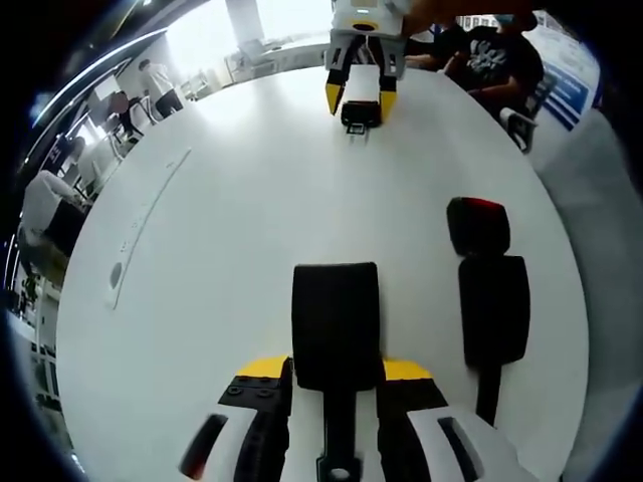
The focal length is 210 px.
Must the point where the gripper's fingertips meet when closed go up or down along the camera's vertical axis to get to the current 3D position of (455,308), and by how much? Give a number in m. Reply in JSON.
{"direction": "up", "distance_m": 0.021}

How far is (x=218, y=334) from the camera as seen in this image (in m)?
0.137

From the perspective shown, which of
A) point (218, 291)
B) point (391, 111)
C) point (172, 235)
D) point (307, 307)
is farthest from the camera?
point (391, 111)

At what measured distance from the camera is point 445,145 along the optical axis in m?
0.208

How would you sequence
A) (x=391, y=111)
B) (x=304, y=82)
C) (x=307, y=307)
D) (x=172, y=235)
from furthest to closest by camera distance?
1. (x=304, y=82)
2. (x=391, y=111)
3. (x=172, y=235)
4. (x=307, y=307)

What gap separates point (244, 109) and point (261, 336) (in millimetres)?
406

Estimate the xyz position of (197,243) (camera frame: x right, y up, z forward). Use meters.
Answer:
(-0.130, 0.011, 0.177)

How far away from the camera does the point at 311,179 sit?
19.5 cm

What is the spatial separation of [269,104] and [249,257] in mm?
319

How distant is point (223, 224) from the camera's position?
18.3 cm

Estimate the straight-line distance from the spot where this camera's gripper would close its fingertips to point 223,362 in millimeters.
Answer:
86

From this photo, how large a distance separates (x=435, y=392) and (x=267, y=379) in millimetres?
68

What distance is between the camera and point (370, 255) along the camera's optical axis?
0.153 meters

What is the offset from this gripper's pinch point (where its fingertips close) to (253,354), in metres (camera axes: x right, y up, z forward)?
(-0.057, -0.011, 0.013)

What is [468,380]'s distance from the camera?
0.104 meters

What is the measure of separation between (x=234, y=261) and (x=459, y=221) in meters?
0.180

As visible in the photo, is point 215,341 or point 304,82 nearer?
point 215,341

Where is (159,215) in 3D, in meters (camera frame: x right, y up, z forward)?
(-0.228, 0.052, 0.209)

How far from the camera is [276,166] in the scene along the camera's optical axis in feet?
0.694

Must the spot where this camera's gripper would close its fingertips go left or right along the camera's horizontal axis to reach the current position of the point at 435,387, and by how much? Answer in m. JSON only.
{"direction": "right", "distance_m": 0.038}

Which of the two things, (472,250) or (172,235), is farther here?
(172,235)

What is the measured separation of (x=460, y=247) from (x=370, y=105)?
0.693 feet

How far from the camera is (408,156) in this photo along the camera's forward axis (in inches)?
7.87

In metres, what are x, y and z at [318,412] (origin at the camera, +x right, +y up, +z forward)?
(-0.008, -0.100, 0.108)

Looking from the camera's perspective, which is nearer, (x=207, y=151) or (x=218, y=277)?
(x=218, y=277)

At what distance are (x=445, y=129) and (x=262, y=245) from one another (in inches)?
10.94

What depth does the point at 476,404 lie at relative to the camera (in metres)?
0.094
